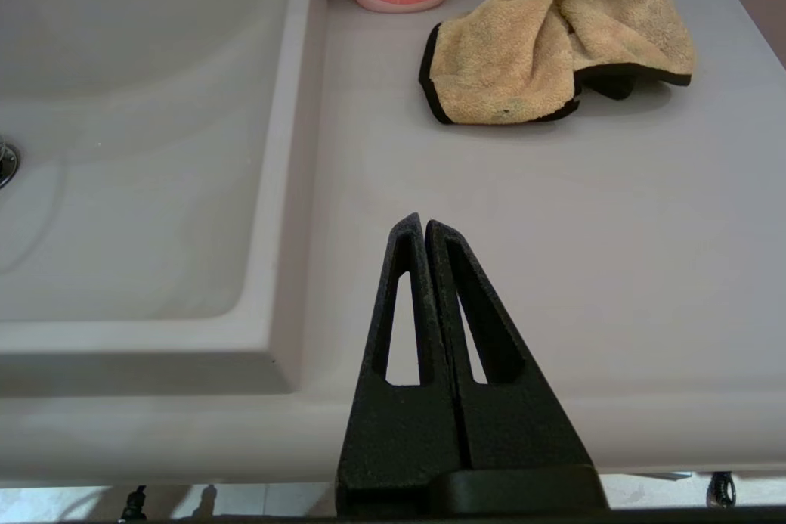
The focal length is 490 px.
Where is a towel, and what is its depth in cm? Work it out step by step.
Location: (560, 35)
Edge pixels: (425, 51), (693, 51)
Size in the image = 693 − 425 = 268 px
Actual size ≈ 18.2 cm
Depth = focal length × actual size / size in the image = 490 × 18.2 / 268 = 33.3 cm
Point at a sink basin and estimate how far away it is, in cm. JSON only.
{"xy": [106, 280], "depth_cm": 31.6}
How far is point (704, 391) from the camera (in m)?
0.234
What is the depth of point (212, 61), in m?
0.405
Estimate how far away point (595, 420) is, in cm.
22.6
